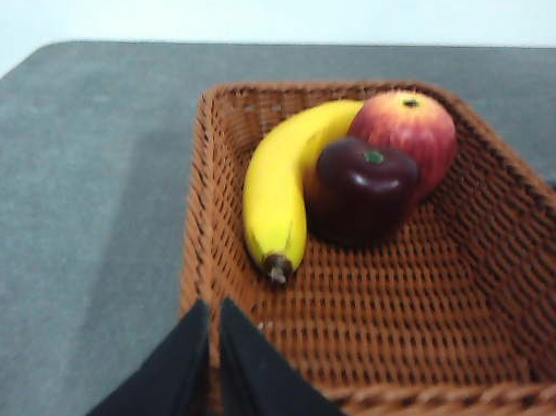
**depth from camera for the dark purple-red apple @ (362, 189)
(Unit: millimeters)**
266

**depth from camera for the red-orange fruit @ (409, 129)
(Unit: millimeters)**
303

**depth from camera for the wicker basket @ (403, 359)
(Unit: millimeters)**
237

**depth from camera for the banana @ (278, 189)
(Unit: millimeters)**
286

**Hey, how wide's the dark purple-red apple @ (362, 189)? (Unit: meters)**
0.054

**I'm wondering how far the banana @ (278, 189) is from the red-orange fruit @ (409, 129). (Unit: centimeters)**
9.1

